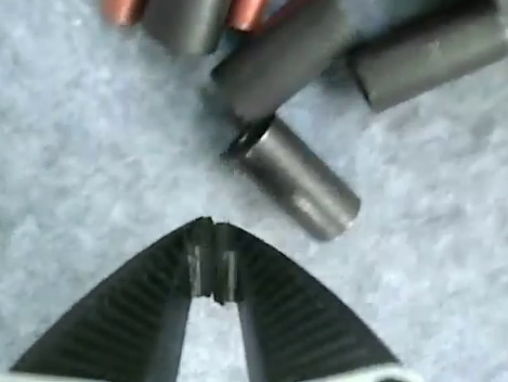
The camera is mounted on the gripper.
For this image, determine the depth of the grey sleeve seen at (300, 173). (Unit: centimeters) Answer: 12.0 cm
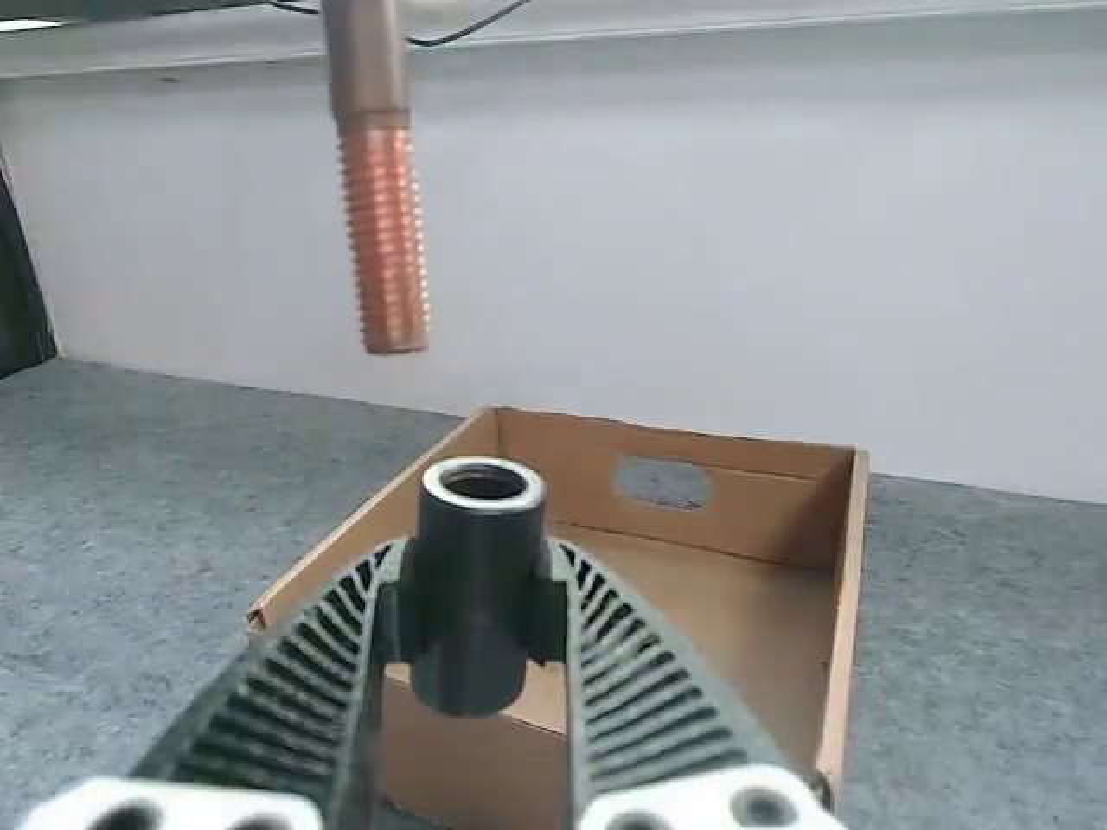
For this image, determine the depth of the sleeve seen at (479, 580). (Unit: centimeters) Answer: 11.2 cm
